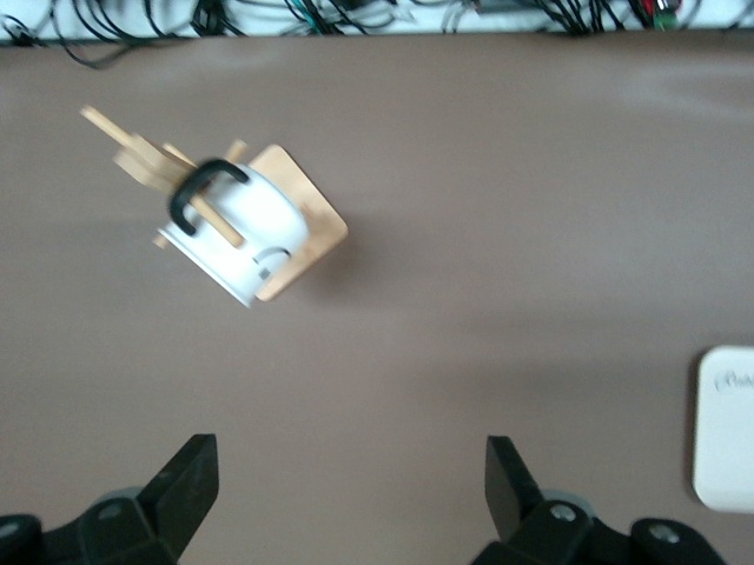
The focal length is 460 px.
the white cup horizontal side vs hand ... left
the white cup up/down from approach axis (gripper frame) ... 102 mm up
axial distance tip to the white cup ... 204 mm
